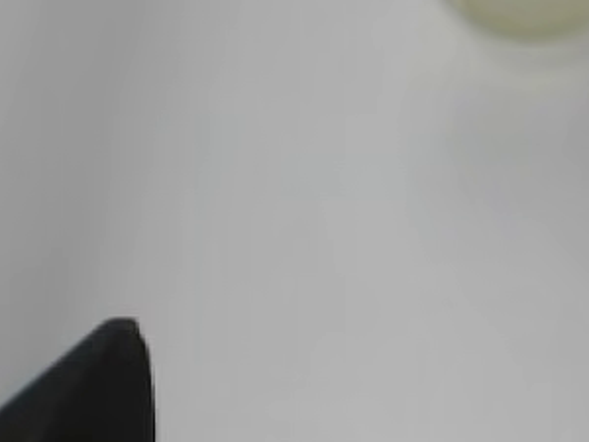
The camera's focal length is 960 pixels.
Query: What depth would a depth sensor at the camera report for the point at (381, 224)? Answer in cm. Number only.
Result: 38.9
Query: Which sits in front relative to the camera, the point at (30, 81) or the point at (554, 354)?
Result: point at (554, 354)
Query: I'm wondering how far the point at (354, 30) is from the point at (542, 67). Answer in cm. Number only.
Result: 7.9
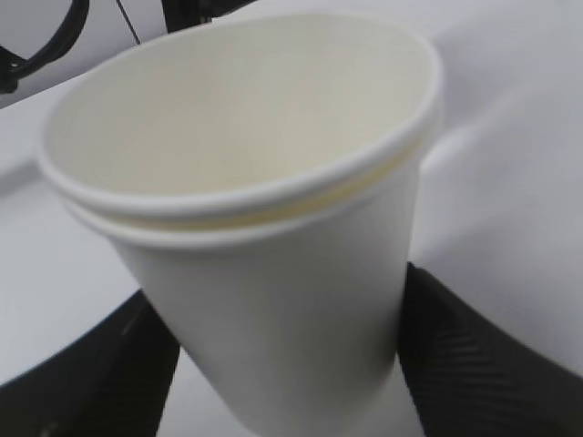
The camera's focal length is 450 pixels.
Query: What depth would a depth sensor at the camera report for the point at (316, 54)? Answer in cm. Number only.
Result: 10.6
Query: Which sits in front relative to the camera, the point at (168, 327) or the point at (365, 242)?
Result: point at (365, 242)
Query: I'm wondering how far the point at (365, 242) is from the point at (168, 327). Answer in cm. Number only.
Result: 5.5
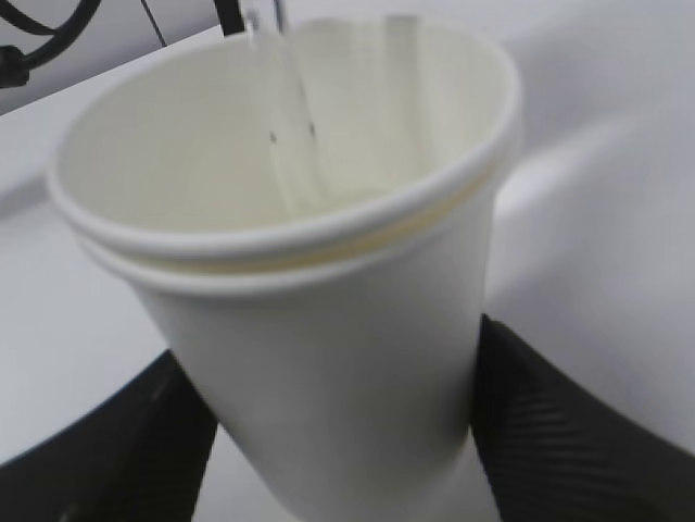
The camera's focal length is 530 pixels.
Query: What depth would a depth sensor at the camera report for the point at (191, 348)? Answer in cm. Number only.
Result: 8.4
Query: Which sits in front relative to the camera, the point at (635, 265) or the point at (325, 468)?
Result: point at (325, 468)
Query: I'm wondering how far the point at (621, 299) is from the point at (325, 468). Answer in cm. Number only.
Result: 12.9
